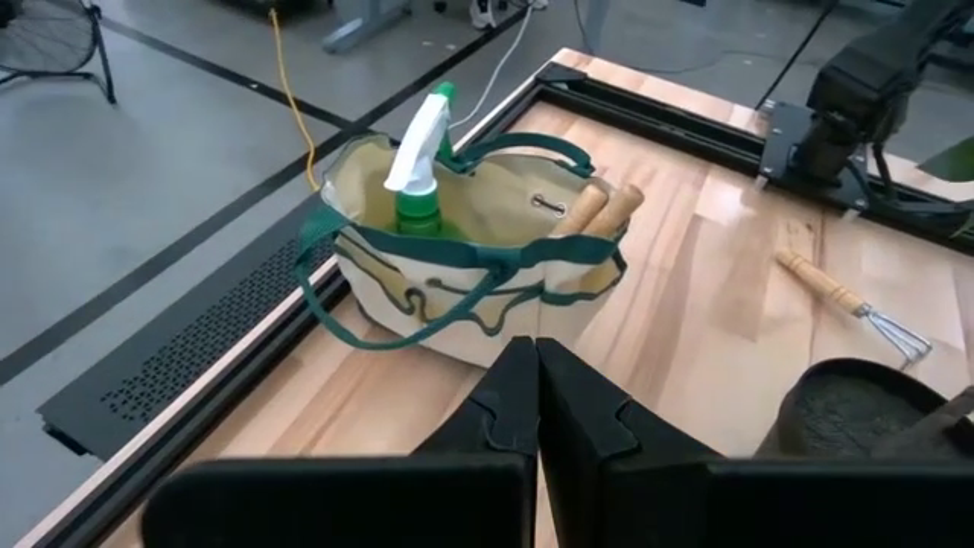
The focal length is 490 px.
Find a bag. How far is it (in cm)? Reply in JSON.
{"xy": [461, 296], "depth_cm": 30.4}
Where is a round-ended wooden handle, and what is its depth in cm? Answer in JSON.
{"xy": [830, 289], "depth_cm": 47.9}
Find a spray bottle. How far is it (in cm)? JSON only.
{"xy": [411, 181], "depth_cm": 32.7}
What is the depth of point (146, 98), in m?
2.034
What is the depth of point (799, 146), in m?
0.599
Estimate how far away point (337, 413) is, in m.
0.363
